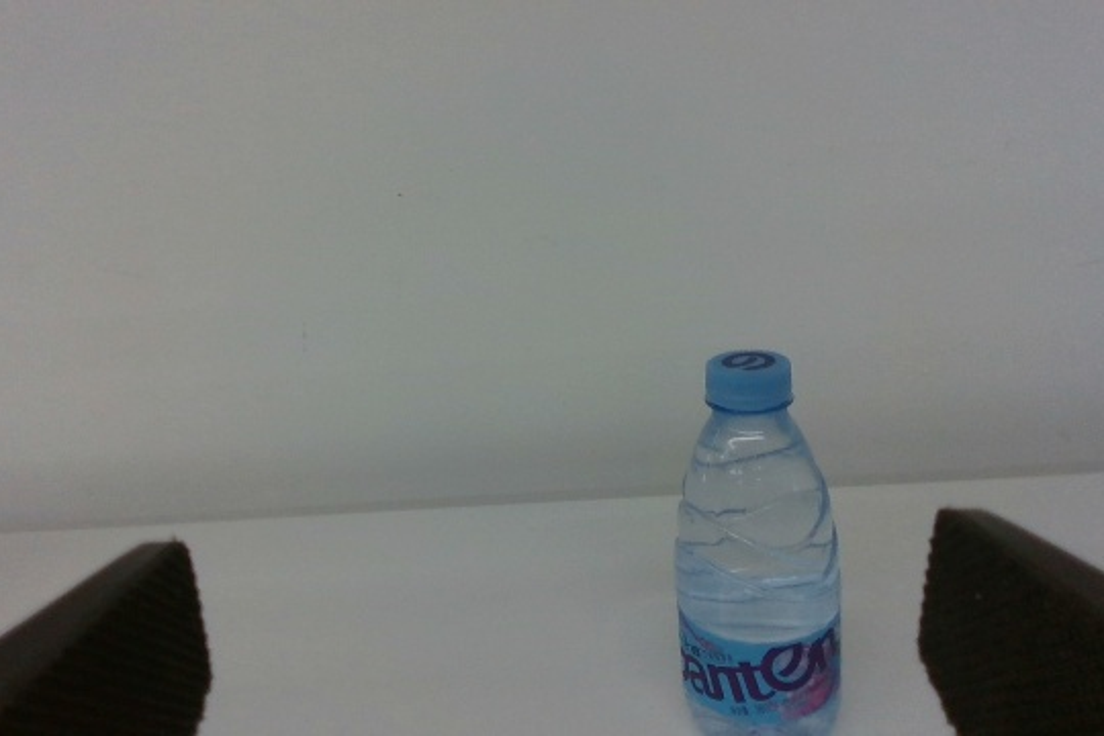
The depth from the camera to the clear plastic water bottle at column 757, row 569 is 34 cm.
